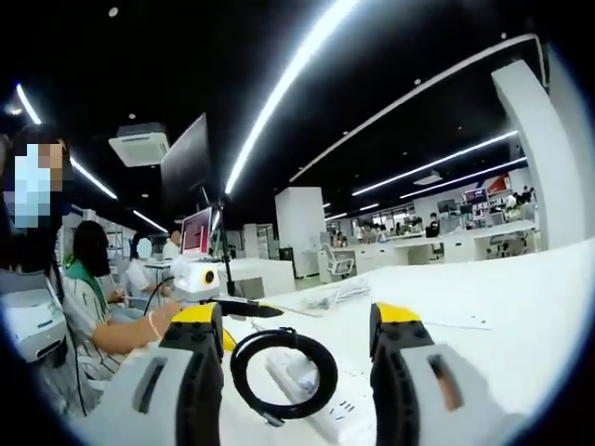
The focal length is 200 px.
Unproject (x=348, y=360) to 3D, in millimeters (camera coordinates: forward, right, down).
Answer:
(248, 83, 224)

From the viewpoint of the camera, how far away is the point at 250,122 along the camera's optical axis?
2.585m

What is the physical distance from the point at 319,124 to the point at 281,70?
4.344 feet

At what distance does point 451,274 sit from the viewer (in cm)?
55.1

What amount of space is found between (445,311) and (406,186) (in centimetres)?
535.0

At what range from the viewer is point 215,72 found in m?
1.601

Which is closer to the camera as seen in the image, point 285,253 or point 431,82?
point 431,82

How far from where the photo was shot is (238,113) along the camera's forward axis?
7.793 feet

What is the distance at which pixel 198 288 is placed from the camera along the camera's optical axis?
10.95 inches

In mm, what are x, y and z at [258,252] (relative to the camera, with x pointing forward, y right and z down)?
(5579, -1093, 893)

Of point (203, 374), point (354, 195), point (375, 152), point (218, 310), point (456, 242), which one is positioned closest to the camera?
point (203, 374)

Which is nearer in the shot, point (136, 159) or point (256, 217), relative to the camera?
point (136, 159)

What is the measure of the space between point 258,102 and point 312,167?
2.516 meters

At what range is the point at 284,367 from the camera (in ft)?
0.707

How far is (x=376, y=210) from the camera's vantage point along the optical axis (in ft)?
16.671

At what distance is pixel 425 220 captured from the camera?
4.425 meters

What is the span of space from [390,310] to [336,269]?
3.213 m
